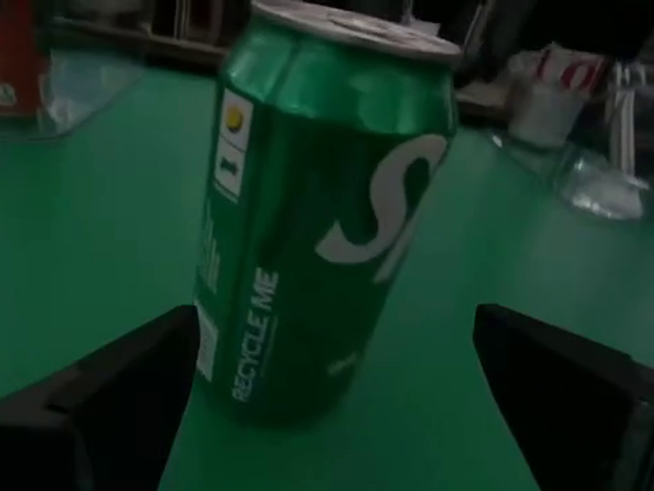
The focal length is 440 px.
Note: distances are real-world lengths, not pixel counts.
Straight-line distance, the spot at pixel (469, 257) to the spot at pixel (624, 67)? Estimated: 45.9 cm.
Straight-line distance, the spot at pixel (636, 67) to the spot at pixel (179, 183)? Estimated: 59.1 cm.
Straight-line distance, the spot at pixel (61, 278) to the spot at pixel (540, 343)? Estimated: 19.0 cm.
